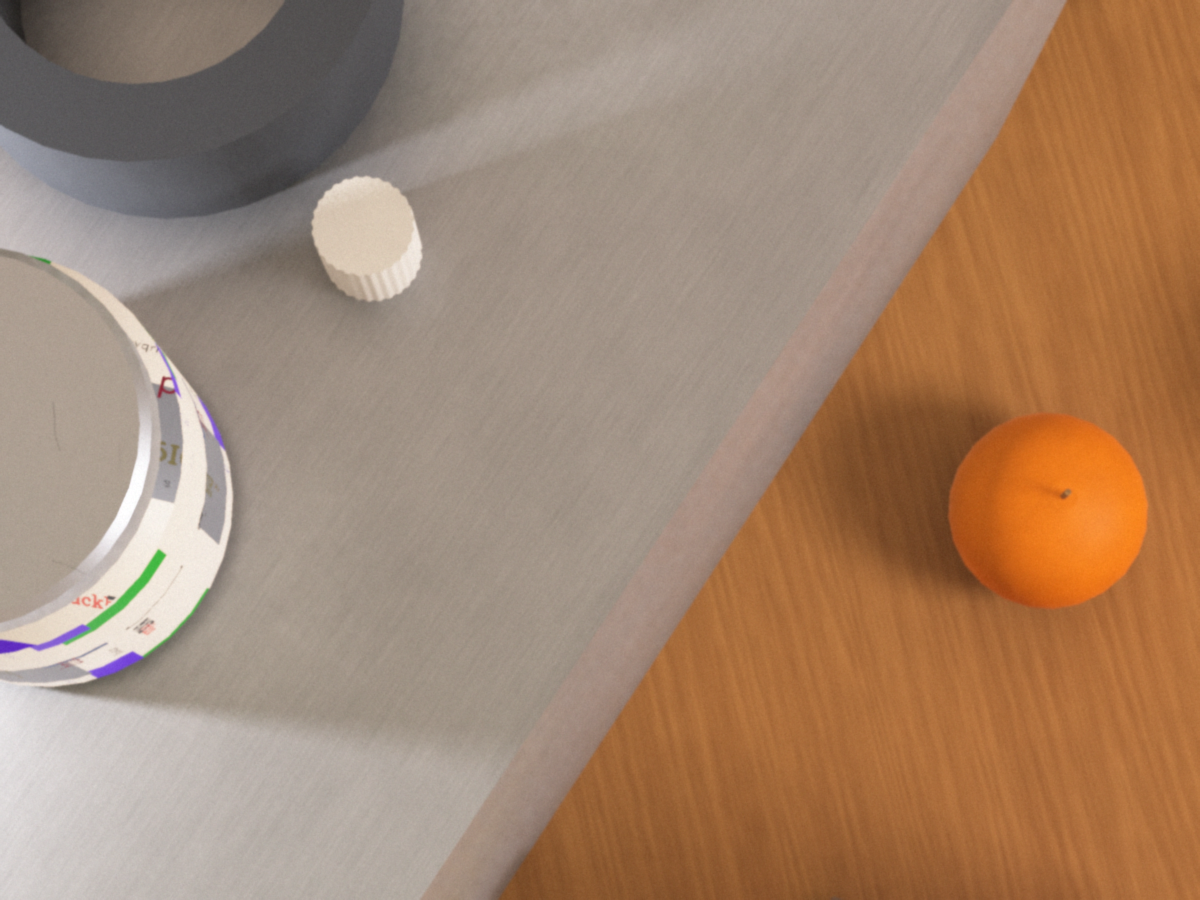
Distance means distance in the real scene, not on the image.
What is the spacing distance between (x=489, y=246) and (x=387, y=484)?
63 mm

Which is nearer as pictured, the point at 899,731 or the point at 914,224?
the point at 914,224

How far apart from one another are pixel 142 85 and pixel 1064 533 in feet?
1.606

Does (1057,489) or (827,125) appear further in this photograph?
(1057,489)

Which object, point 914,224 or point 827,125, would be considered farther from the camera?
point 914,224

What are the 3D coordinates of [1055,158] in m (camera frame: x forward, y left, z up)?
(1.058, -0.188, 0.120)

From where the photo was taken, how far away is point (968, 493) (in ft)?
3.214

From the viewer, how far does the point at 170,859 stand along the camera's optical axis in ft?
1.939

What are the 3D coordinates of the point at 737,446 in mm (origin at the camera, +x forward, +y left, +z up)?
(677, -36, 1)

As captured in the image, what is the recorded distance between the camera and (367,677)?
1.962 feet

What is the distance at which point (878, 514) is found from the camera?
3.384ft

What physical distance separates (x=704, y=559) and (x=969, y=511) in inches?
5.28

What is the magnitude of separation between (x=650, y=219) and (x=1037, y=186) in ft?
1.549

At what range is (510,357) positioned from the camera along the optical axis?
0.612 metres

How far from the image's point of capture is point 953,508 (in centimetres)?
99.0

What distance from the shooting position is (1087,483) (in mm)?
964

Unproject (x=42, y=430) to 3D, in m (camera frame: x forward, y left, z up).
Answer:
(0.510, 0.111, 0.004)

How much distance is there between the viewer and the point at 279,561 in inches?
23.74

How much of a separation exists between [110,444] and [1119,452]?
1.819ft

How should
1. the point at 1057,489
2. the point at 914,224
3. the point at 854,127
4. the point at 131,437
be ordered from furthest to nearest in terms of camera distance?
the point at 1057,489 → the point at 914,224 → the point at 854,127 → the point at 131,437

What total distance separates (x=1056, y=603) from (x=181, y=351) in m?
0.469

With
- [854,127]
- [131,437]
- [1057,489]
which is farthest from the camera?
[1057,489]

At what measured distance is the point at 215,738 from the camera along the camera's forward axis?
1.954 ft
